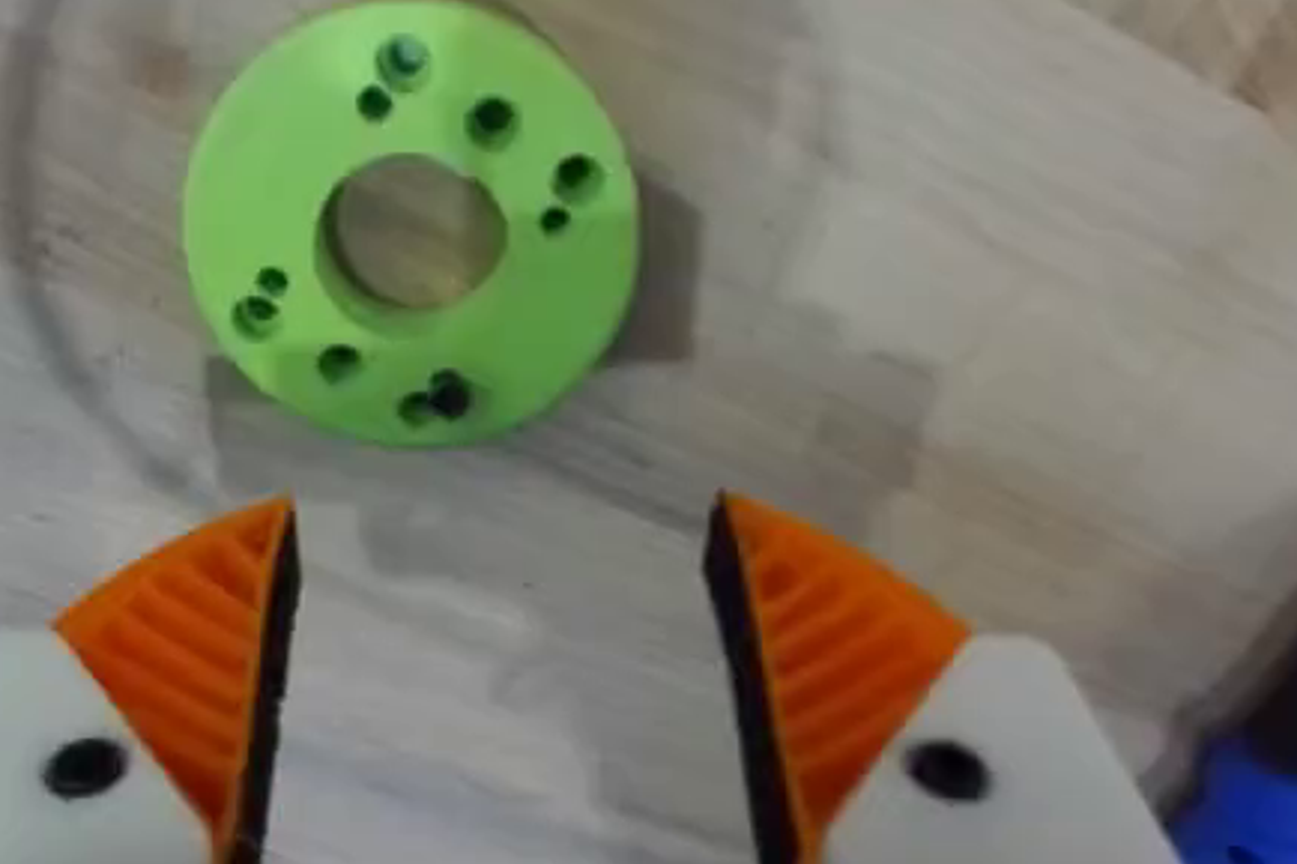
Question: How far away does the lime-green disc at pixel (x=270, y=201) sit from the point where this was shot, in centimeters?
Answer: Roughly 20.5 centimeters.

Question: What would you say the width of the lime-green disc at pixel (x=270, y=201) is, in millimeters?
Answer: Something like 87 millimeters.

